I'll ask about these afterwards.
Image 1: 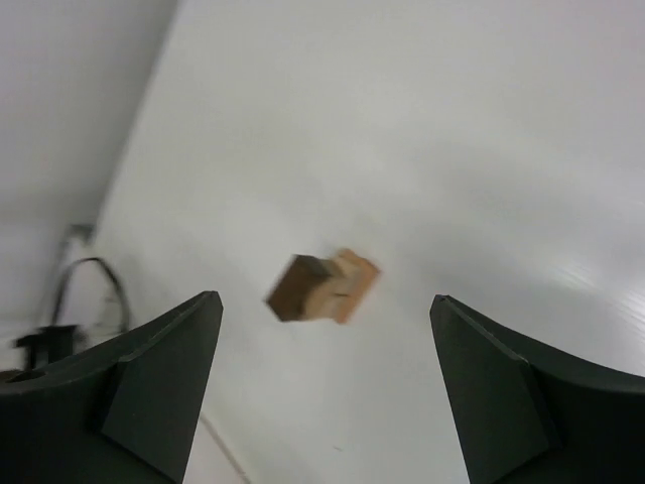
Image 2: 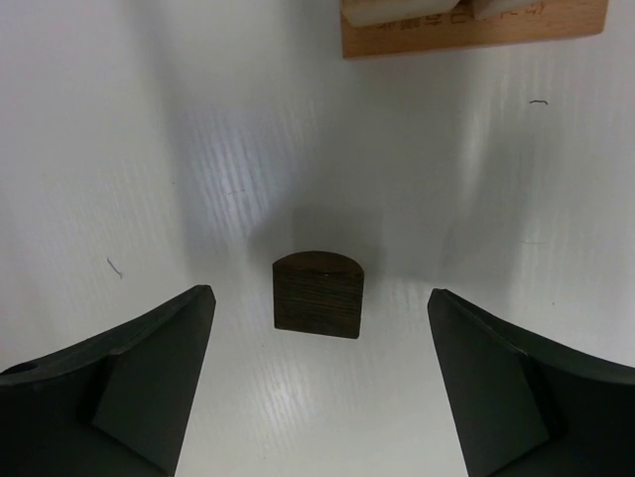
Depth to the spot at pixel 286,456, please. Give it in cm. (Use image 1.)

48.3

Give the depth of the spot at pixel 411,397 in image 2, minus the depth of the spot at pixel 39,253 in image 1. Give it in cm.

-68.0

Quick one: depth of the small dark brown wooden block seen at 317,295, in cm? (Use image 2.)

15.0

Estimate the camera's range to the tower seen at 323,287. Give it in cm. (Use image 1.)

38.0

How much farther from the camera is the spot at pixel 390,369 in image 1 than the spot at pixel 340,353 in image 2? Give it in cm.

23.5

